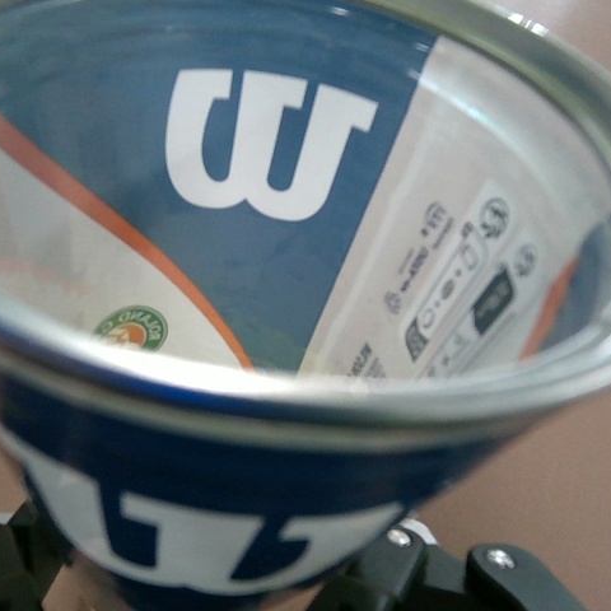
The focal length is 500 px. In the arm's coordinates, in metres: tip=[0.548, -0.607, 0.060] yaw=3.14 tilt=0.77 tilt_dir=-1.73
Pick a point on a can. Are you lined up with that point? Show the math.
Can: pixel (246, 255)
Where the gripper would land, going straight down: (194, 543)
Gap right in the image ≈ 0.009 m
Gap up in the image ≈ 0.070 m
Image right, in the arm's axes = (cos(yaw), sin(yaw)) = (cos(3.14), sin(3.14)) = (-1.000, 0.002)
Image up, in the arm's axes = (-sin(yaw), cos(yaw)) = (-0.002, -1.000)
Move = gap right × image right + gap up × image up = 0.009 × (-1.000, 0.002) + 0.070 × (-0.002, -1.000) = (-0.009, -0.070) m
New position = tip + move = (0.548, -0.607) + (-0.009, -0.070) = (0.539, -0.677) m
Distance to move = √((-0.009)² + (-0.070)²) = 0.071 m
Lined up (within 0.02 m)? 0.071 ≥ 0.02, so no
